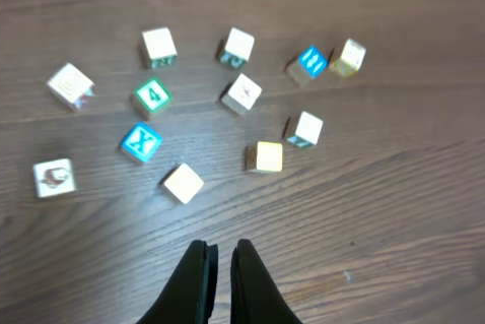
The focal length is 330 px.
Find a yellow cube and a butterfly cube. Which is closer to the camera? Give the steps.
Yellow cube: at (265, 151), depth ≈ 36.5 cm
Butterfly cube: at (53, 172), depth ≈ 30.1 cm
Compare the depths: 30.1 < 36.5
Answer: butterfly cube
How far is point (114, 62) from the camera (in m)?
0.367
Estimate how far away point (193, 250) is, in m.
0.085
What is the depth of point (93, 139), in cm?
34.6
